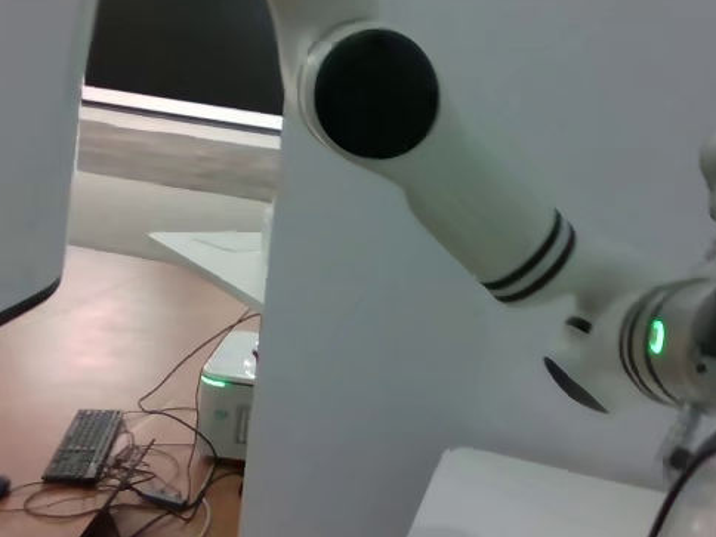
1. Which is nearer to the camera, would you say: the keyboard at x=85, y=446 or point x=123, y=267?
keyboard at x=85, y=446
